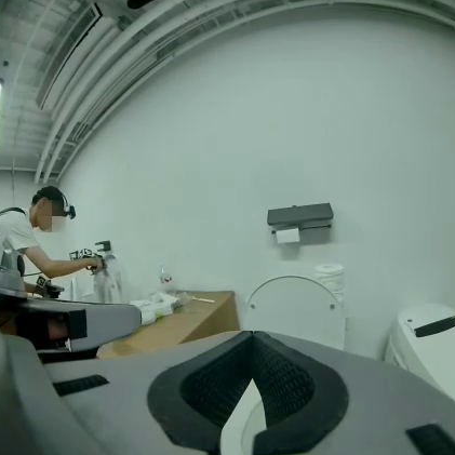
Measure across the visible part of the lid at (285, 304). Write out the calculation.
Actual size ≈ 32.5 cm
Edges: (251, 297), (344, 318)
Size in the image = √((344 − 251)² + (318 − 297)²) = 95 px
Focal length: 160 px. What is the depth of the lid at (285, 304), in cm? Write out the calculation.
Distance = focal length × actual size / size in the image = 160 × 32.5 / 95 = 54.7 cm
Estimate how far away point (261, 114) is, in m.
0.706
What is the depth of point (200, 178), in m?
0.872
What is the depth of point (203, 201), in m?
0.890
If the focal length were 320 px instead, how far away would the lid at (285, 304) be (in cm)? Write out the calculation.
Distance = focal length × actual size / size in the image = 320 × 32.5 / 95 = 109.5 cm
